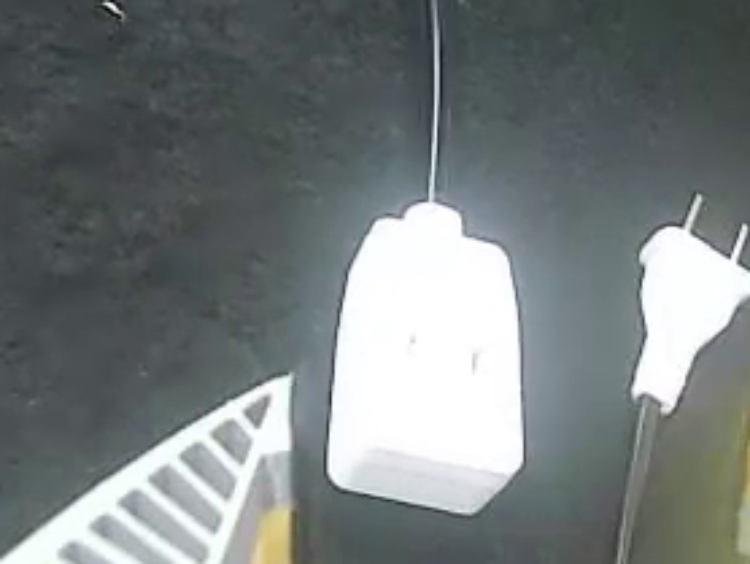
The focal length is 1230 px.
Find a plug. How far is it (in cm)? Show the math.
Position in the image: (694, 284)
Edges: (643, 279), (719, 331)
Apparent size = √((719 - 643)² + (331 - 279)²) = 92 px
Real size ≈ 1.9 cm
Distance = focal length × real size / apparent size = 1230 × 1.9 / 92 = 25.4 cm
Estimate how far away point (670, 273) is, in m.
0.264
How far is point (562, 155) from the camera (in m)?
0.283
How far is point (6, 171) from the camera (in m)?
0.227
